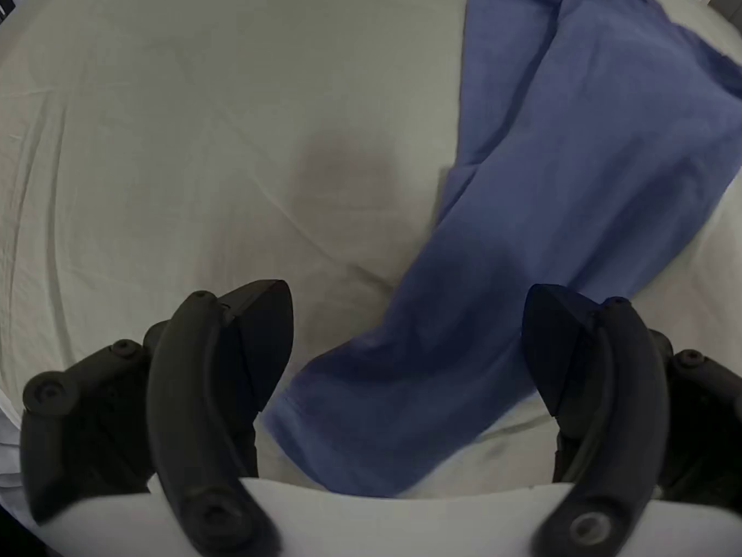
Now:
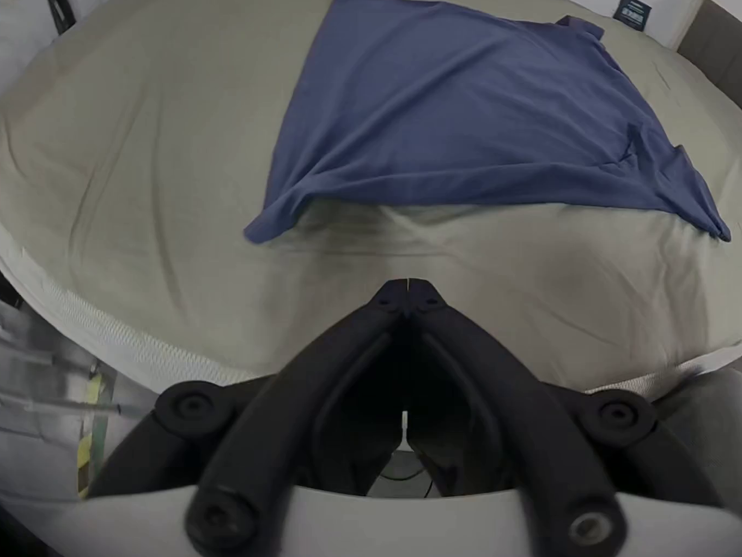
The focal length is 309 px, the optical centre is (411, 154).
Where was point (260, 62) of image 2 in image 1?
[203, 28]
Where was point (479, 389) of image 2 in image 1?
on the gripper
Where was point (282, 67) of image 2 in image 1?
[239, 34]
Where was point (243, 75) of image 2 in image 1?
[175, 55]
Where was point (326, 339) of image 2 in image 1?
on the gripper
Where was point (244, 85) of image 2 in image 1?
[175, 77]
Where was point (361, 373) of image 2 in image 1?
on the gripper
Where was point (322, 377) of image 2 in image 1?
on the gripper
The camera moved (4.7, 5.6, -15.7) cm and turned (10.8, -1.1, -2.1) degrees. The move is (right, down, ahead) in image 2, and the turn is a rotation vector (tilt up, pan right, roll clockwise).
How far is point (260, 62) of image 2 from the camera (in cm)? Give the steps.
Same point in image 1: (203, 28)
Lens distortion: too large to triangulate
Estimated depth: about 36.1 cm
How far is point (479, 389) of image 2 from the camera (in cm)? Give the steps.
Same point in image 1: it moves with the camera, so can't triangulate
Estimated depth: about 5.5 cm
